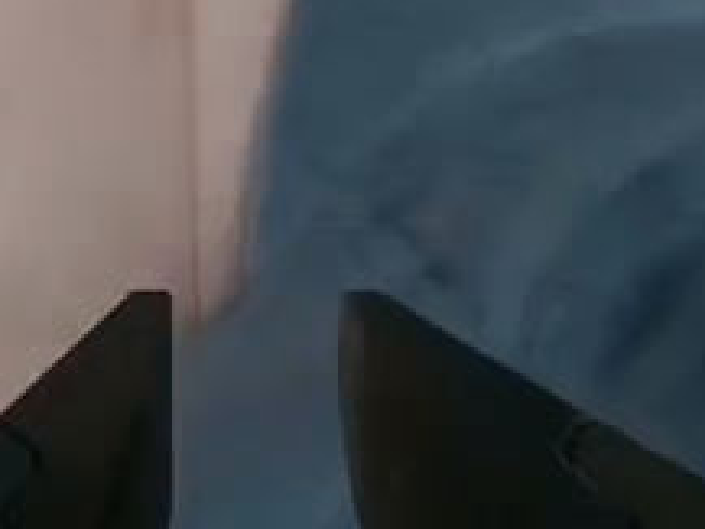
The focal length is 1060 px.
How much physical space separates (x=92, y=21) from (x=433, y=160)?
77 mm

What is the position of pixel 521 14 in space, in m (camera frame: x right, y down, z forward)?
(0.037, -0.056, 0.241)

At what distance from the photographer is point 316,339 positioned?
212 millimetres

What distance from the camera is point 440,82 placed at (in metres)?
0.232

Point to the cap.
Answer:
(596,348)

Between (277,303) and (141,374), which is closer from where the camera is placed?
(141,374)

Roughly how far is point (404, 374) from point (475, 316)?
0.138 m

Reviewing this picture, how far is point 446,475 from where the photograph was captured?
7.9 cm

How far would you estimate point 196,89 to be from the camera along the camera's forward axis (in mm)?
213

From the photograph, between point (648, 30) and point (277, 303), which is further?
point (648, 30)

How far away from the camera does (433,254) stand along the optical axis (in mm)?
222

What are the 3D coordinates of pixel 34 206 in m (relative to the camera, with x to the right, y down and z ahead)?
(-0.061, -0.011, 0.195)

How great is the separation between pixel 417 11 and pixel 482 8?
0.015 meters

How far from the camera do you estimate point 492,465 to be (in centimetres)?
7.3

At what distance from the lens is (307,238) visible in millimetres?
219

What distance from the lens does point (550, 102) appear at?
23.5 cm
